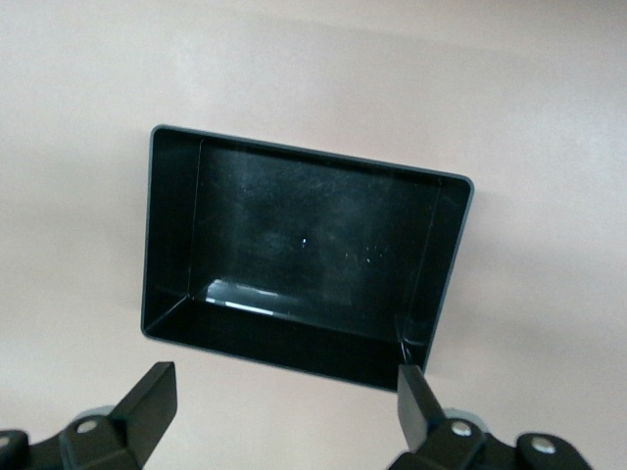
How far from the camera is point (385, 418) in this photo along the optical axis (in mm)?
536

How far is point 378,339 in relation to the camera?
0.507m

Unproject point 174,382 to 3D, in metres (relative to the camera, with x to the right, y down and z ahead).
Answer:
(-0.058, 0.060, 0.155)

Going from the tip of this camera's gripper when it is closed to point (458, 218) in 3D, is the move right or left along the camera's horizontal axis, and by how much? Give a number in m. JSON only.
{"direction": "right", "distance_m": 0.152}

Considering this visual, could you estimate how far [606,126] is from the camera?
0.421 metres

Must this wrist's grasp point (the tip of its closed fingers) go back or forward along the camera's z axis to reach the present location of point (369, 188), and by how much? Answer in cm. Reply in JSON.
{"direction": "forward", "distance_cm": 30.3}

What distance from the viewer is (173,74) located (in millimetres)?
468

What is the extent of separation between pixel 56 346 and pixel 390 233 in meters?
0.532

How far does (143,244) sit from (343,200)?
28.4 cm

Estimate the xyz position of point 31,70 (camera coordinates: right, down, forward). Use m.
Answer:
(-0.369, -0.217, 0.488)

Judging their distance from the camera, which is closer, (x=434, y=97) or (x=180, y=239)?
(x=434, y=97)

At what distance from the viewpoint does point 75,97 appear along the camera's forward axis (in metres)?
0.489

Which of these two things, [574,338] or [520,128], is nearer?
[520,128]

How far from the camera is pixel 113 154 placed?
0.500m

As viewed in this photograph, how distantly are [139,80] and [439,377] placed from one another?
0.552 metres

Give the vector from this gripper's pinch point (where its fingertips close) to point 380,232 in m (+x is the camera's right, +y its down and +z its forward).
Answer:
(0.092, -0.065, 0.314)

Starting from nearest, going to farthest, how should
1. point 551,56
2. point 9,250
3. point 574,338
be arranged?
point 551,56 < point 574,338 < point 9,250

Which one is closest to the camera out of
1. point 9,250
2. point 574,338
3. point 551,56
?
point 551,56

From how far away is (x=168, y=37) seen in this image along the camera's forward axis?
45.9 cm

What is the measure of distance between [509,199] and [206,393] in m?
0.497

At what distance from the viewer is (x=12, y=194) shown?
1.741 feet

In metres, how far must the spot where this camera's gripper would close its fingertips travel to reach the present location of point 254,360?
0.276

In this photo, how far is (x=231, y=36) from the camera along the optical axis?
44.9 cm

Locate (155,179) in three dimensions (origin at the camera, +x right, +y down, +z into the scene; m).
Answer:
(-0.171, -0.061, 0.402)

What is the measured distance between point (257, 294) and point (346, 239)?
0.472 ft

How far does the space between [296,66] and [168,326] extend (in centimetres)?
34.6

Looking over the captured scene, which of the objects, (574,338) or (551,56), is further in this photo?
(574,338)
